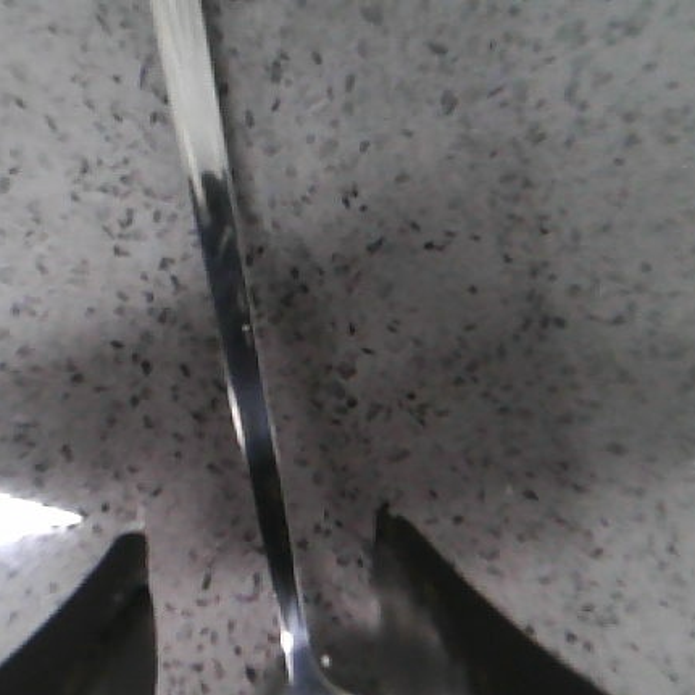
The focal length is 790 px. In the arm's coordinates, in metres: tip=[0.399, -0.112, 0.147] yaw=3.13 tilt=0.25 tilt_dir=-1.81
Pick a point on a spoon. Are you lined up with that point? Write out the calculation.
Spoon: pixel (239, 370)
Going straight down, the gripper lands at: (257, 515)
Gap right in the picture ≈ -0.002 m
Gap up in the picture ≈ 0.028 m
Picture right, in the arm's axes = (cos(yaw), sin(yaw)) = (cos(3.13), sin(3.13)) = (-1.000, 0.012)
Picture up, in the arm's axes = (-sin(yaw), cos(yaw)) = (-0.012, -1.000)
Move = gap right × picture right + gap up × picture up = -0.002 × (-1.000, 0.012) + 0.028 × (-0.012, -1.000) = (0.002, -0.028) m
Target = tip + move = (0.399, -0.112) + (0.002, -0.028) = (0.401, -0.140) m
Distance to move = √(0.002² + (-0.028)²) = 0.028 m
Lined up (within 0.02 m)? 0.028 ≥ 0.02, so no
